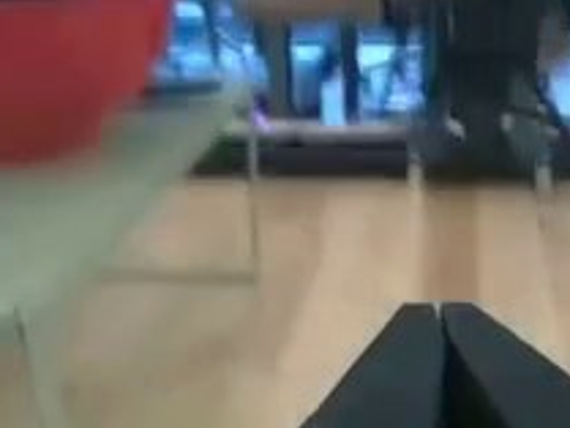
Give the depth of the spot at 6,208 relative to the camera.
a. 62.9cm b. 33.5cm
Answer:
b. 33.5cm
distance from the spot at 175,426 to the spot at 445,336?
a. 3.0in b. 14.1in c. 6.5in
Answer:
b. 14.1in
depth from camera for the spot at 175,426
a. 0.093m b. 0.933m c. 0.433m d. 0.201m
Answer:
c. 0.433m
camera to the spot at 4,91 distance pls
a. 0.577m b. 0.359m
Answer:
b. 0.359m
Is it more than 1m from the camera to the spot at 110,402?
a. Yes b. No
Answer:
b. No
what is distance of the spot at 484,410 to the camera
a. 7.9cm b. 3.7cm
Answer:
a. 7.9cm
